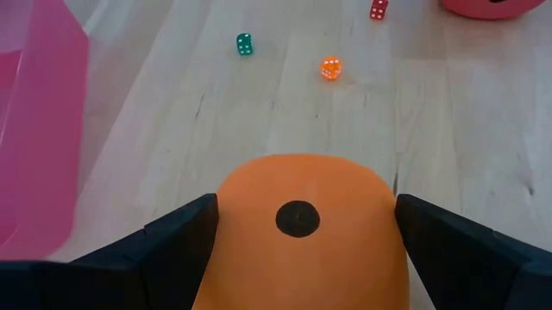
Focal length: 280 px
1. What depth does the camera see pixel (331, 214) at? Report lengths in cm. A rough figure will do. Just the number.
12
2. Give me the range from the camera to pixel (325, 283). Report lengths in cm. A rough figure will do. Just the number.
10
3. Is pixel (486, 190) nearer the camera than pixel (160, 62) is? Answer yes or no.
Yes.
4. Range to pixel (65, 289)? Report lengths in cm. A rough figure will do. Just the number.
4
5. Under 20 cm from the camera, pixel (295, 64)? Answer yes or no.
No.
6. What depth does the camera see pixel (88, 257) at? Report lengths in cm. A rough figure will do. Just the number.
6
